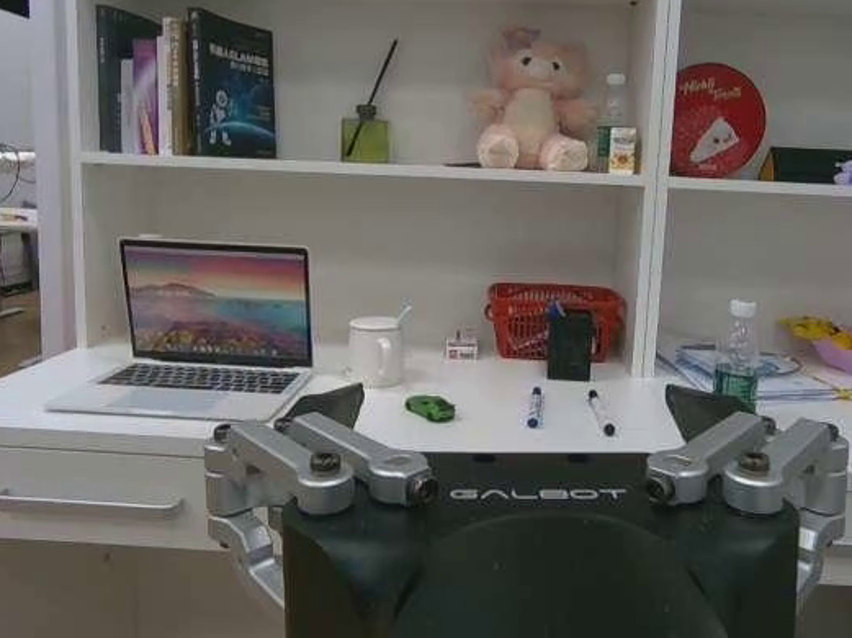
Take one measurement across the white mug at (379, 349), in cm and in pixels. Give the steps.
Physical size ≈ 10.9 cm
Endpoints: (379, 316), (379, 386)
Size in the image = 386 - 316 = 70 px
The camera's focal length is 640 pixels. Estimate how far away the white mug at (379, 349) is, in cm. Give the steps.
Distance from the camera = focal length × physical size / size in the image = 640 × 10.9 / 70 = 99.7 cm
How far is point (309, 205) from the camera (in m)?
1.322
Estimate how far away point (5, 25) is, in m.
4.776
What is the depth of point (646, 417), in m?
0.909
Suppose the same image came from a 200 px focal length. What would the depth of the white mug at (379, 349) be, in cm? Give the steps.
Distance from the camera = focal length × physical size / size in the image = 200 × 10.9 / 70 = 31.1 cm
